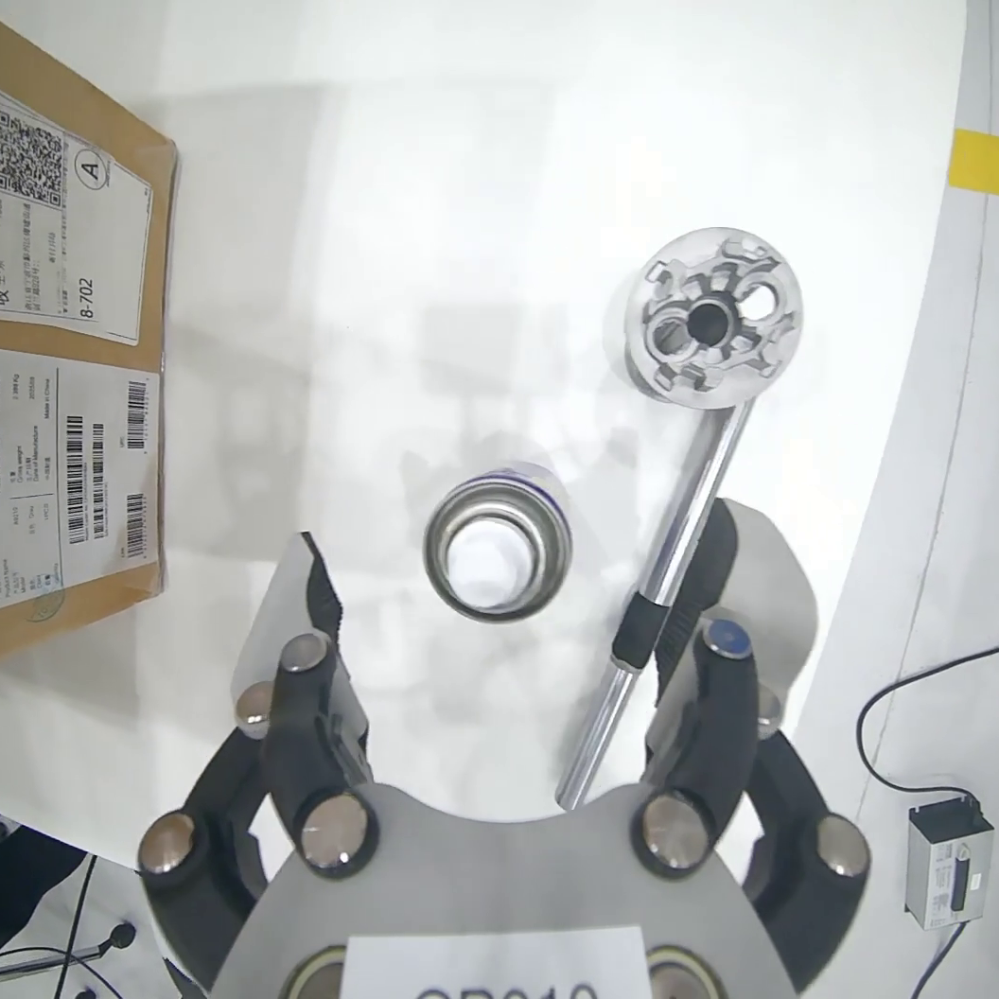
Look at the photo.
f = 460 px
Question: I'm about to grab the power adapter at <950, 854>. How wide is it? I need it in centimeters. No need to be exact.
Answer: About 14 cm.

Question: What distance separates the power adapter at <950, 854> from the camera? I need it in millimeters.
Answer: About 741 mm.

